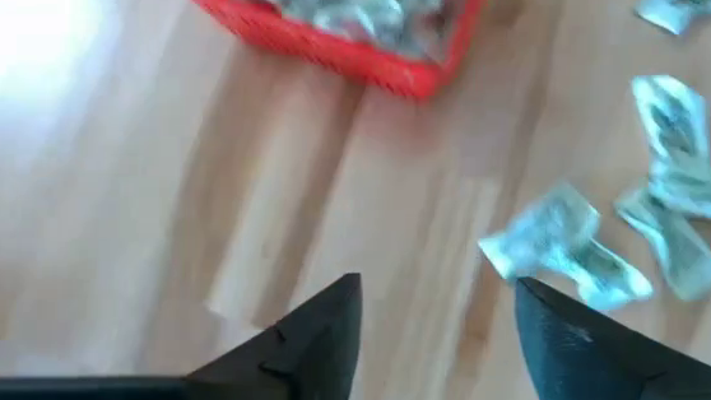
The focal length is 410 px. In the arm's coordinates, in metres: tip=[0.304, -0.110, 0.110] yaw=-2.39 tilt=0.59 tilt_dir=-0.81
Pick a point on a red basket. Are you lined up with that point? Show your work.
Red basket: at (413, 78)
Spot straight below the gripper: (429, 314)
Offset right in the image ~ -0.007 m
Offset up in the image ~ 0.111 m
Image right, in the arm's axes = (cos(yaw), sin(yaw)) = (cos(-2.39), sin(-2.39)) = (-0.731, -0.683)
Image up, in the arm's axes = (-sin(yaw), cos(yaw)) = (0.683, -0.731)
Move = offset right * image right + offset up * image up = -0.007 * (-0.731, -0.683) + 0.111 * (0.683, -0.731) = (0.081, -0.076) m
New position = tip + move = (0.304, -0.110) + (0.081, -0.076) = (0.385, -0.186) m
Distance to move = sqrt(0.081**2 + (-0.076)**2) = 0.111 m
Lined up (within 0.02 m)? 0.111 >= 0.02, so no
